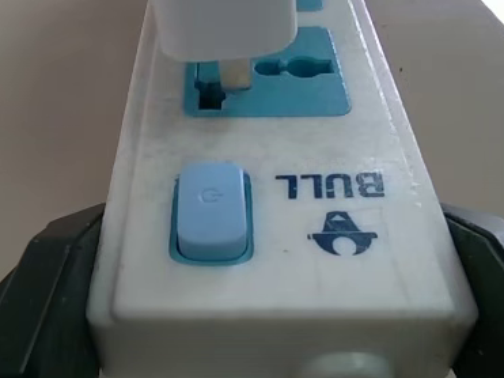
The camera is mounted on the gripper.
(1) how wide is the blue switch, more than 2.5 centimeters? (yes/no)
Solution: No
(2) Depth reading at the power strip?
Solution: 8.8 centimeters
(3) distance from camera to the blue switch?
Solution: 8.5 centimeters
